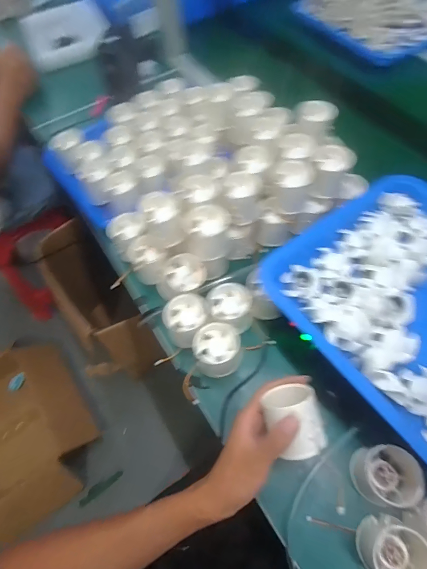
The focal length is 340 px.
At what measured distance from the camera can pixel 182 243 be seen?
47.6 centimetres

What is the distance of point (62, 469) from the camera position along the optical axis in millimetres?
1004

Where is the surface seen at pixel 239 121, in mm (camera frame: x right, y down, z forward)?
(44, -274, 573)

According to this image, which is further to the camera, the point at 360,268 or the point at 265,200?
the point at 265,200

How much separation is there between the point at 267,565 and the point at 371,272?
0.406 metres

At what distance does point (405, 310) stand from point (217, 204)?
0.254m

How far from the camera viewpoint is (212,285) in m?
0.450

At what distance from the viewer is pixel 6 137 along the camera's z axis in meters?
0.775

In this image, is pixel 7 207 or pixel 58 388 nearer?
pixel 7 207

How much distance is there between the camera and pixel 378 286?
1.211 ft

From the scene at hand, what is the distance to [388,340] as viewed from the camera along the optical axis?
35.5cm

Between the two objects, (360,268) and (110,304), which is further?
(110,304)

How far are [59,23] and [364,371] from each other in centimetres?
107.9

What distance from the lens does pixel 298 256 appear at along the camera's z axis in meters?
0.418

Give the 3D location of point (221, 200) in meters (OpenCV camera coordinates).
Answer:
(0.010, -0.109, 0.440)

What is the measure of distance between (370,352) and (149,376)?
90.6 cm

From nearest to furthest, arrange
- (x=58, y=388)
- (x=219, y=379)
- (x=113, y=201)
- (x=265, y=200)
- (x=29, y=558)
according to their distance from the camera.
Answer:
(x=29, y=558) < (x=219, y=379) < (x=265, y=200) < (x=113, y=201) < (x=58, y=388)

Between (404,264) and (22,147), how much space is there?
2.806 ft

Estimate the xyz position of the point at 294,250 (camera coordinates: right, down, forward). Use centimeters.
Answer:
(10.0, -4.2, 42.1)

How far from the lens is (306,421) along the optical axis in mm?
313

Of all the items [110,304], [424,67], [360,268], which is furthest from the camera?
[110,304]

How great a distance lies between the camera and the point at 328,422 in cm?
41.6

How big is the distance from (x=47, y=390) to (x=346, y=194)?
1.130 metres
